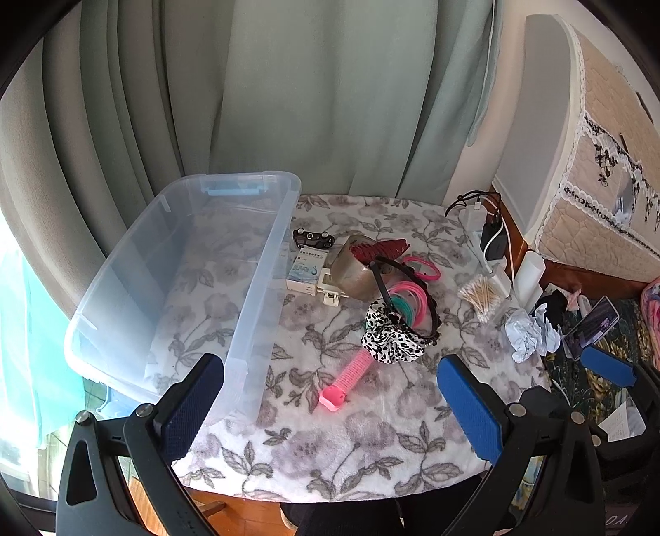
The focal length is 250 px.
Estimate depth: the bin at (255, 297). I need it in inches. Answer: It's about 7.4 in away.
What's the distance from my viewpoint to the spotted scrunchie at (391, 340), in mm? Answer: It's 283 mm away.
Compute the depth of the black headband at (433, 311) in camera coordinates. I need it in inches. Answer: 14.4 in from the camera.
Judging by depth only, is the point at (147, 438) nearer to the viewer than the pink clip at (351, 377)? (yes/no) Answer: yes
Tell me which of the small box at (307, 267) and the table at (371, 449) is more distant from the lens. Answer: The small box is more distant.
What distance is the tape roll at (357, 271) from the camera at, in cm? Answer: The depth is 33.6 cm.
